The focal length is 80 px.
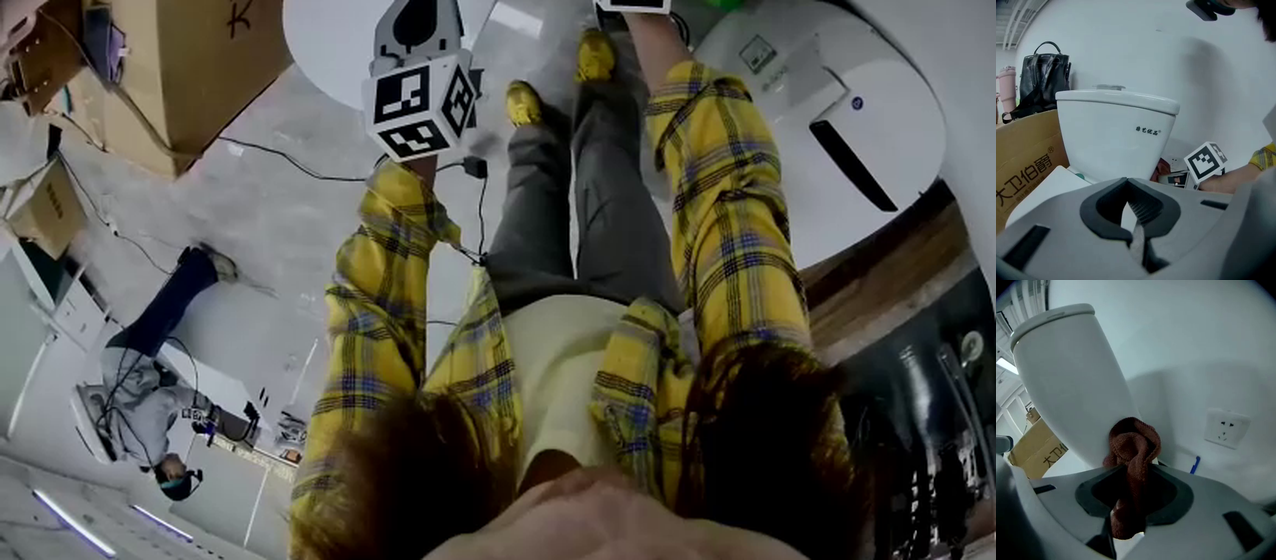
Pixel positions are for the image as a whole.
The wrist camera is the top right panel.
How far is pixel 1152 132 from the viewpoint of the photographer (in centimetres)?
16.1

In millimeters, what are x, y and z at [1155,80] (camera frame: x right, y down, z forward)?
(84, -241, 292)

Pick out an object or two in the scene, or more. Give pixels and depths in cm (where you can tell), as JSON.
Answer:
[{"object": "black bag", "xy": [1043, 77]}, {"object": "large cardboard box", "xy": [1002, 180]}, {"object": "white toilet", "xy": [1111, 137], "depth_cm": 18.7}, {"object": "pink bottle", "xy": [1004, 87]}]

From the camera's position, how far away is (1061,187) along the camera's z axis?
19.5 cm

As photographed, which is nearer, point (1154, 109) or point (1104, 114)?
point (1154, 109)

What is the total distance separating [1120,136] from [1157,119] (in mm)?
86

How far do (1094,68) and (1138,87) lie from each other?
10.19 inches

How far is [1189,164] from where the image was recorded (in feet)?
0.55

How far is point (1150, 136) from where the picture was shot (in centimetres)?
16.6

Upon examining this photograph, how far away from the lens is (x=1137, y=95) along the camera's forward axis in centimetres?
13.9

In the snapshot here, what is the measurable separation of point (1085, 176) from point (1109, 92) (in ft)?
1.09

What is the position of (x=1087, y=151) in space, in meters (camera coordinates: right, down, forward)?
(-0.152, 0.038, 0.230)

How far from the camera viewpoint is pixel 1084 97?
155mm

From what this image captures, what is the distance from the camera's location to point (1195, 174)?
0.15 metres

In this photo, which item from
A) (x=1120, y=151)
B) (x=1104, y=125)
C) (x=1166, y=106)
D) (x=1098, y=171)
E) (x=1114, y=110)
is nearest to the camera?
(x=1166, y=106)

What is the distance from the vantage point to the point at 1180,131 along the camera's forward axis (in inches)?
14.03

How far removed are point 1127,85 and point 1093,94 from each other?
0.23m
